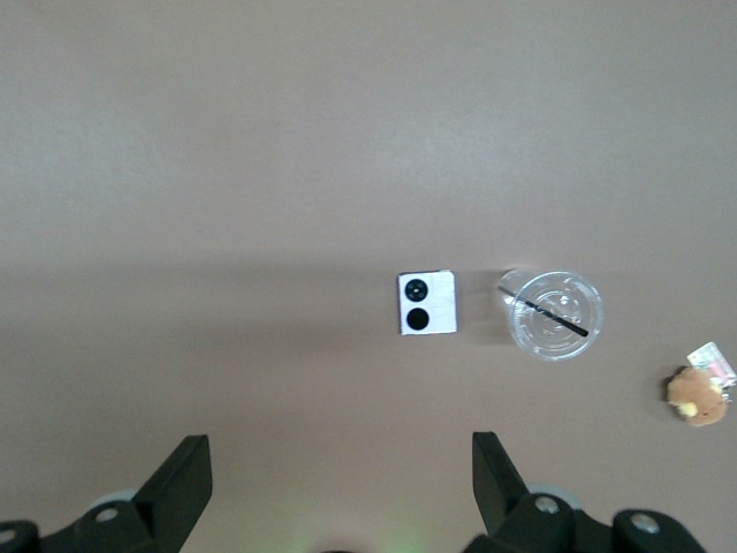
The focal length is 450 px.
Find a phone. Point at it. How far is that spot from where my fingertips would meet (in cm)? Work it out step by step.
Where the fingertips would meet: at (341, 440), depth ≈ 16.4 cm
Phone: at (427, 303), depth ≈ 60.1 cm
Ahead = object depth - fingertip depth = 60.1 - 16.4 = 43.7 cm
Right of the fingertips ≈ 8.7 cm
Down from the fingertips ≈ -2.6 cm
Straight-line distance = √(ahead² + right² + down²) = √(43.7² + 8.7² + (-2.6)²) = 44.6 cm
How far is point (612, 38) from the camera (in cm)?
54.7
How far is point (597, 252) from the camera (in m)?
0.59
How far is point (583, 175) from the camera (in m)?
0.58
